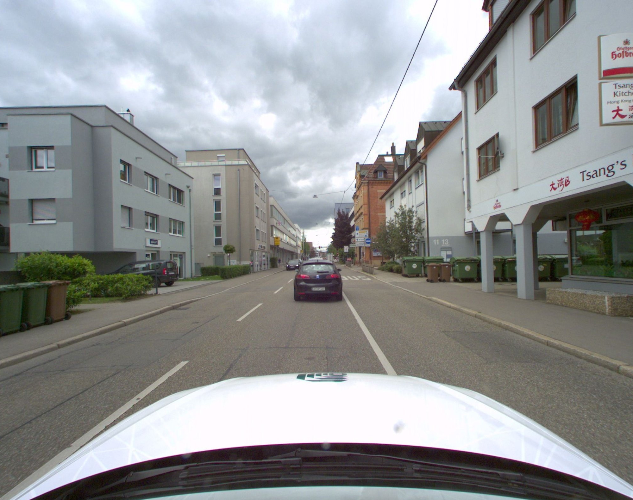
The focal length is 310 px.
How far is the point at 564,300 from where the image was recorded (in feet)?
26.8

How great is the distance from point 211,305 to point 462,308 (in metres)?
8.17

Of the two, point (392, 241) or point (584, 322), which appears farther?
point (392, 241)

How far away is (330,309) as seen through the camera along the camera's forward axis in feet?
29.5

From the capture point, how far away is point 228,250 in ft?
99.7

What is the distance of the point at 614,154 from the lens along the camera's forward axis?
21.8ft

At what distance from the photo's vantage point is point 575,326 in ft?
19.4

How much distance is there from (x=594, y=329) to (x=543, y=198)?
4.53 metres

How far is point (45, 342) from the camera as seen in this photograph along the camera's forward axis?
5.99 m

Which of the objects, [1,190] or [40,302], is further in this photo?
[1,190]

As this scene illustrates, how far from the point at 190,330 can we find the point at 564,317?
330 inches

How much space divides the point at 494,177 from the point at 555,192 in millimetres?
3242

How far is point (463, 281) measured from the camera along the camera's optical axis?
17502 mm

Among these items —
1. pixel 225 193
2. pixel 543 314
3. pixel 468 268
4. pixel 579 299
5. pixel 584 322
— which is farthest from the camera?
pixel 225 193

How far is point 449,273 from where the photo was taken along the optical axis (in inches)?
684

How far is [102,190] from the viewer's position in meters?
17.9

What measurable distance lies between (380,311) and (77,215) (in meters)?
17.2

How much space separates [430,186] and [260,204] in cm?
2358

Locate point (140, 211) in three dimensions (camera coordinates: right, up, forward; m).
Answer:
(-11.81, 2.52, 20.70)

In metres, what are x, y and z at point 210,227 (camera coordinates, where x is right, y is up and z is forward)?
(-11.49, 2.37, 33.57)

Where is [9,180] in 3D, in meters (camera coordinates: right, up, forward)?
(-17.71, 3.96, 17.88)

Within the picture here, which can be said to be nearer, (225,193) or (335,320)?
(335,320)

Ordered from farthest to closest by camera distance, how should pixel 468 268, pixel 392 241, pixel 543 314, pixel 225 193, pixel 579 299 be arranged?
pixel 225 193 → pixel 392 241 → pixel 468 268 → pixel 579 299 → pixel 543 314
